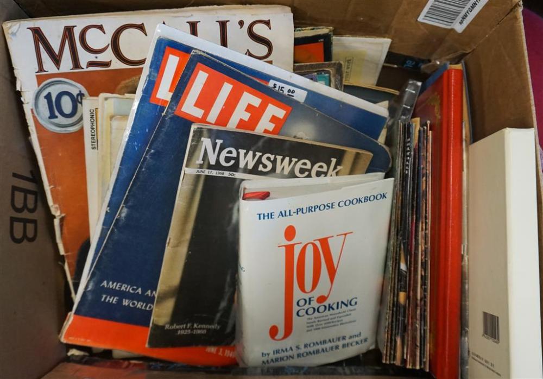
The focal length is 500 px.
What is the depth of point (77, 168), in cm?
60.6
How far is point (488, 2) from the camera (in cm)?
54.9
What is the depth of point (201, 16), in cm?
58.5
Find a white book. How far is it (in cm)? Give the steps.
Location: (311, 269)
Edge pixels: (282, 365), (339, 177)
Span in pixels = sqrt((339 - 282)**2 + (365 - 177)**2) = 196 px
Physical span ~ 22.4 cm
Depth = focal length * physical span / span in pixels = 500 * 22.4 / 196 = 57.1 cm
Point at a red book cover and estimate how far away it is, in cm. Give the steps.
Location: (446, 218)
Edge pixels: (446, 70), (446, 376)
Span in pixels = 376 - 70 = 306 px
Physical span ~ 33.7 cm
Depth = focal length * physical span / span in pixels = 500 * 33.7 / 306 = 55.1 cm
